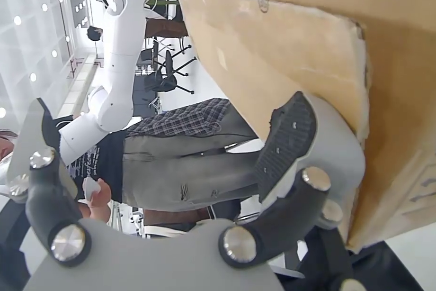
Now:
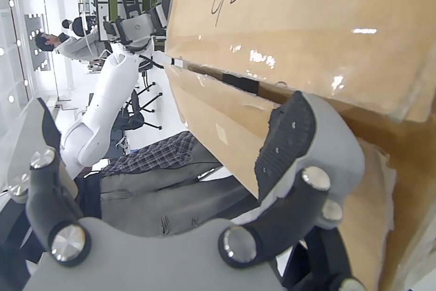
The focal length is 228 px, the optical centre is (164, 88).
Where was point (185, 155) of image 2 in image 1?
[213, 125]
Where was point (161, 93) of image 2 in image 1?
[196, 56]
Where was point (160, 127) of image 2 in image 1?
[192, 91]
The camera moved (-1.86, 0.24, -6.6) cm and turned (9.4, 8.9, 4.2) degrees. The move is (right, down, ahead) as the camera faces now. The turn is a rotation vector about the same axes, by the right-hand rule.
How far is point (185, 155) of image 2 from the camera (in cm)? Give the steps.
Same point in image 1: (213, 125)
Lens distortion: small
Without the rotation = (213, 125) rotated by (-9.4, -8.9, -4.2) degrees = (182, 161)
Shift in y = 161 − 155 = 6 px, too small to triangulate
Estimated depth ≈ 91.4 cm
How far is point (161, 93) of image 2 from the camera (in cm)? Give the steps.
Same point in image 1: (196, 56)
Lens distortion: small
Without the rotation = (196, 56) rotated by (-9.4, -8.9, -4.2) degrees = (159, 93)
Shift in x = 159 − 161 = -2 px, too small to triangulate
Estimated depth ≈ 324.0 cm
